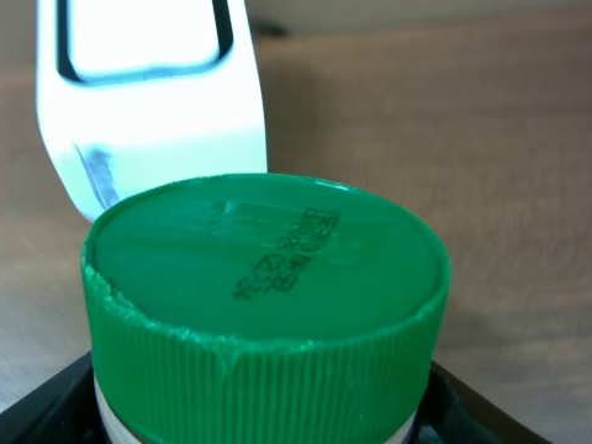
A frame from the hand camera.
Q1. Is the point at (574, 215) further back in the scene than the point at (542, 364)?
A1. yes

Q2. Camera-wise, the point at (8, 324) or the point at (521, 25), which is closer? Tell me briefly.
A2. Closer: the point at (8, 324)

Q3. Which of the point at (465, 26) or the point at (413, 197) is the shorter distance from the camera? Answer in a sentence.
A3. That's the point at (413, 197).

